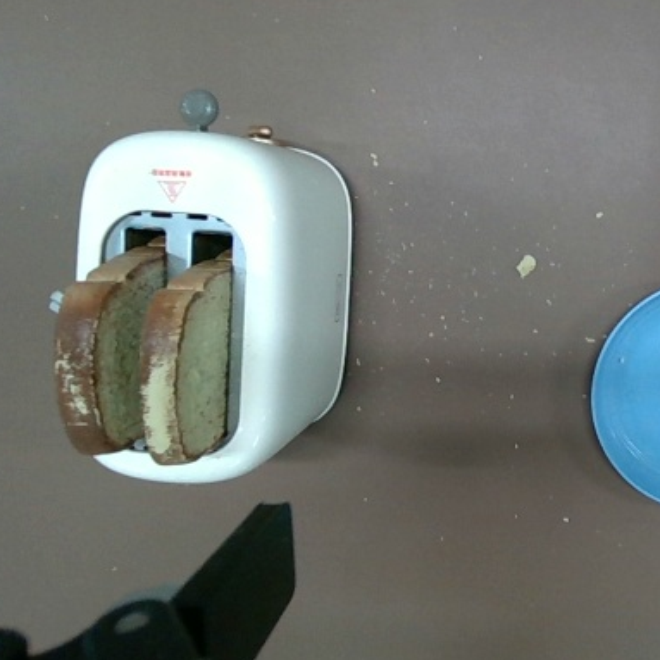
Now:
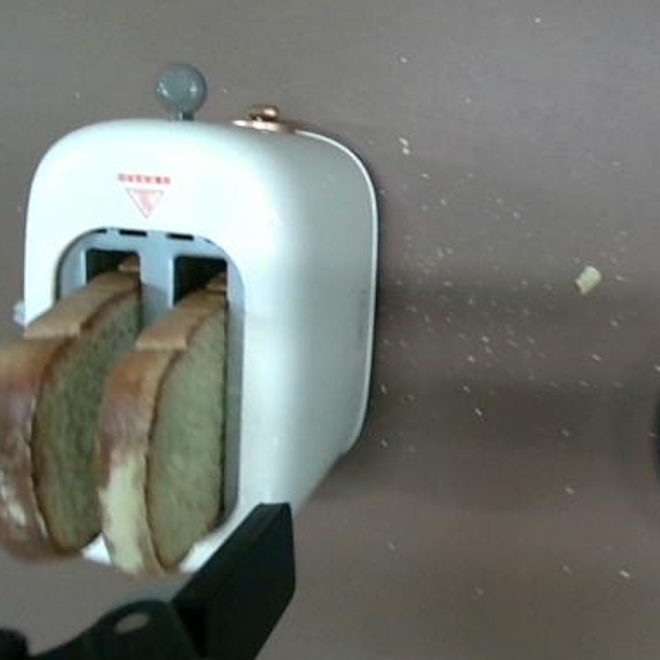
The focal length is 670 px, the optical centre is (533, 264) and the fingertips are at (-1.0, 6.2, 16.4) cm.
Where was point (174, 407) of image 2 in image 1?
[194, 334]
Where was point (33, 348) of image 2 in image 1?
[94, 287]
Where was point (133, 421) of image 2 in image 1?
[167, 335]
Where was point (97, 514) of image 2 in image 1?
[137, 409]
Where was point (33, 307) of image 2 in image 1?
[86, 268]
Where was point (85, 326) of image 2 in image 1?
[128, 277]
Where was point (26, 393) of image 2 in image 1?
[90, 317]
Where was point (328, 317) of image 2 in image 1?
[310, 286]
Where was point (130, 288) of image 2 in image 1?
[158, 256]
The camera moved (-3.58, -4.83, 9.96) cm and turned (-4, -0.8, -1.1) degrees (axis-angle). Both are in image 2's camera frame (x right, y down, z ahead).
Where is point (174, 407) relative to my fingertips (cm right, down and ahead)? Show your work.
Same point in image 1: (194, 334)
Lens distortion: small
Without the rotation = (194, 334) rotated by (4, 0.8, 1.1) degrees = (206, 280)
Parallax in y = 280 - 407 = -127 px
Pixels from centre = 280 - 264 = 16 px
Depth = (focal length × move down - pixels from centre × move ahead) / parallax = (670 × (-4.83) - 16 × 9.96) / (-127) = (-3236.1 - 159.36) / (-127) = -3395.46 / (-127) = 26.7 cm
Right of the camera ≈ -14.4 cm
Down from the camera ≈ 5.8 cm
Offset = (right, down, depth) - fingertips = (-14.4, 5.8, 26.7) - (-1.0, 6.2, 16.4) = (-13.4, -0.4, 10.3) cm
If I closed now, would that point be between the fingertips? no
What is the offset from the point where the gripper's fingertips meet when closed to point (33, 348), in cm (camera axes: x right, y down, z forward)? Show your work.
Same point in image 1: (94, 287)
Lens distortion: small
Without the rotation = (94, 287) rotated by (4, 0.8, 1.1) degrees = (107, 232)
Parallax in y = 232 - 348 = -116 px
Pixels from centre = 232 - 264 = -32 px
Depth = (focal length × move down - pixels from centre × move ahead) / parallax = (670 × (-4.83) - (-32) × 9.96) / (-116) = (-3236.1 - (-318.72)) / (-116) = -2917.38 / (-116) = 25.1 cm
Right of the camera ≈ -19.0 cm
Down from the camera ≈ 3.2 cm
Offset = (right, down, depth) - fingertips = (-19.0, 3.2, 25.1) - (-1.0, 6.2, 16.4) = (-18.0, -3.0, 8.7) cm
If I closed now, would that point be between the fingertips? no
